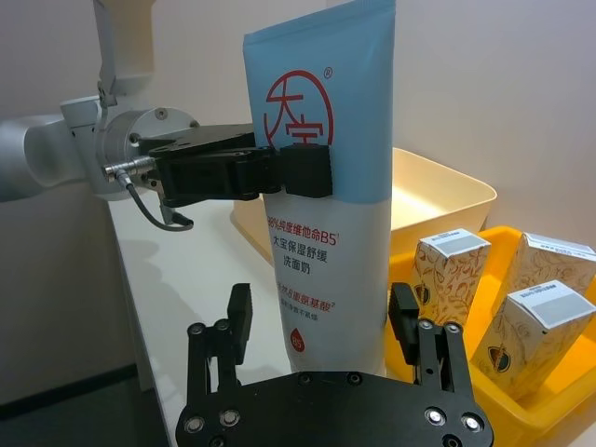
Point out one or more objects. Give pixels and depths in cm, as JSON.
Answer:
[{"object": "tray stand small white cartons", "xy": [447, 280], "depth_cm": 32.6}]

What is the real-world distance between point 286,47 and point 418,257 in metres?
0.250

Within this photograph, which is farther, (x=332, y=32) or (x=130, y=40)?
(x=130, y=40)

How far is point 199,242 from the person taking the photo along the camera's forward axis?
0.484 metres

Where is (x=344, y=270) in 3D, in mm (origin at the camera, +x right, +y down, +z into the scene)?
(17, 18, 143)

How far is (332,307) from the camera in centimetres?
14.8

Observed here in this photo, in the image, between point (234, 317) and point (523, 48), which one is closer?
point (234, 317)

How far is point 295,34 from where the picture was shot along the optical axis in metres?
0.134

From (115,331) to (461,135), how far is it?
935mm

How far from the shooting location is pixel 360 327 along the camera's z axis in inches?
5.96

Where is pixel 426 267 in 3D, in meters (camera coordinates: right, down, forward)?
(0.115, 0.040, 0.331)

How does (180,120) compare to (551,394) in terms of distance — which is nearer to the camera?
(180,120)

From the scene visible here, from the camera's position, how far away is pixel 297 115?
0.482 feet

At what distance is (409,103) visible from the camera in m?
0.654

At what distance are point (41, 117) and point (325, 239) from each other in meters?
0.313

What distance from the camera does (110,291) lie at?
890 mm

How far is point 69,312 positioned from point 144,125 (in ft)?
2.727

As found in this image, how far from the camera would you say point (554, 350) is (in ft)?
0.884
